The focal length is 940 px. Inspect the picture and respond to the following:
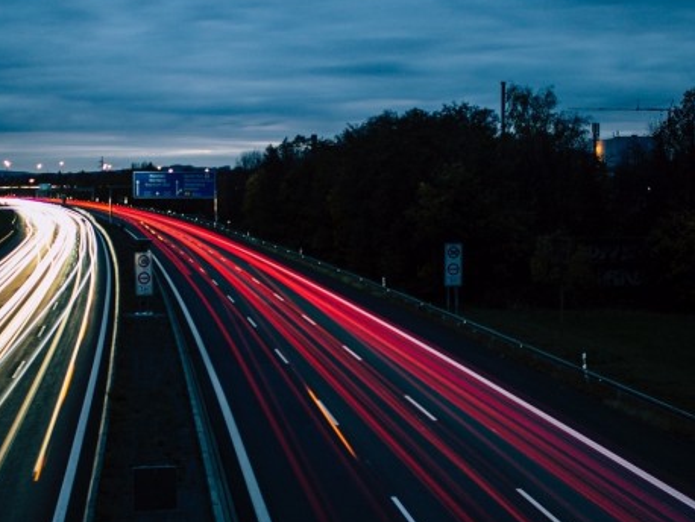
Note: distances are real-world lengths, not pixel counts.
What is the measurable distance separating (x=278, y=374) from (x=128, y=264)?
4018 cm

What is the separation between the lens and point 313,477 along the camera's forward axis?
19801mm

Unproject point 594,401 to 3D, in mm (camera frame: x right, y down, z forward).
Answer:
(6871, 3925, 26983)

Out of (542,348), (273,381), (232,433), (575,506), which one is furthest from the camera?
(542,348)

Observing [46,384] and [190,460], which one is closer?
[190,460]

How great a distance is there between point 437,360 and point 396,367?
202 cm

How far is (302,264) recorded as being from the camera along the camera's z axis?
67734mm

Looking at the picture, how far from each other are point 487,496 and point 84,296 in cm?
3994

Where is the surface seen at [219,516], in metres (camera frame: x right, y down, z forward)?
(-2.23, 4.42, 16.38)

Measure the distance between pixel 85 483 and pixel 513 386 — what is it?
1397cm

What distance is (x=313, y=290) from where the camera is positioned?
53294mm

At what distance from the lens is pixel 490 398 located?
89.2 ft

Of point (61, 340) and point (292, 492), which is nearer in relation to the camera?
point (292, 492)

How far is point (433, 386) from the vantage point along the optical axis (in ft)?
94.5

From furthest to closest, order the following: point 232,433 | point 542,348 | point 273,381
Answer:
point 542,348, point 273,381, point 232,433

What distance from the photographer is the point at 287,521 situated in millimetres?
17237

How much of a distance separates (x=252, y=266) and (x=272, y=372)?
35505 millimetres

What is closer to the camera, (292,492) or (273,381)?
(292,492)

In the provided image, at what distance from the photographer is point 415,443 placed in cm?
2228

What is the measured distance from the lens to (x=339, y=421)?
24527 mm

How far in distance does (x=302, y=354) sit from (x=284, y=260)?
121 ft

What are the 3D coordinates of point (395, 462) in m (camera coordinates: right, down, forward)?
(1.02, 4.38, 20.81)

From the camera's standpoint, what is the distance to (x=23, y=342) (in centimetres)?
3840
